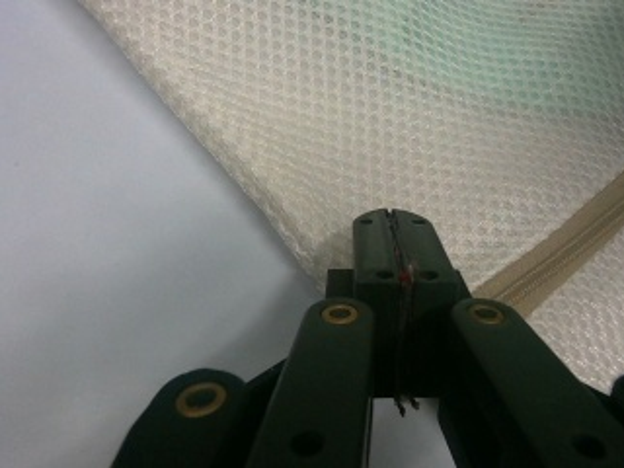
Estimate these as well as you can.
Estimate how far from the lens the zipper near 562,260 is.
(A) 62 millimetres (B) 115 millimetres
(B)

How far does the point at 129,355 sit from the zipper near 562,260?
(A) 76 millimetres (B) 117 millimetres (C) 49 millimetres
(B)

Is the camera more than 300 millimetres away from the point at 404,98?
(A) No (B) Yes
(A)

How far is it from the point at 316,125 over to the point at 234,141? (in mm)
25 millimetres

